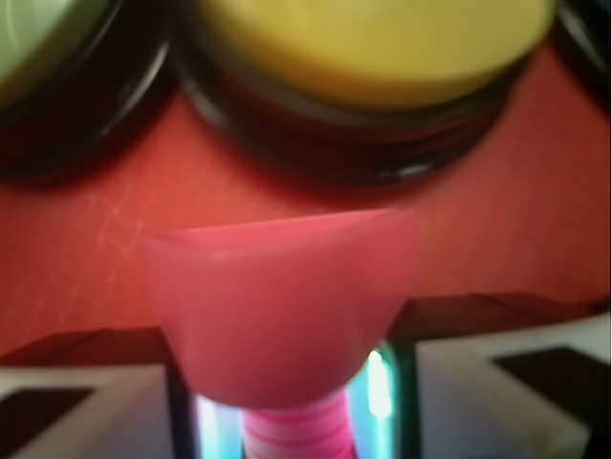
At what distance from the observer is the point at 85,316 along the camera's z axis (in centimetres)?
8.7
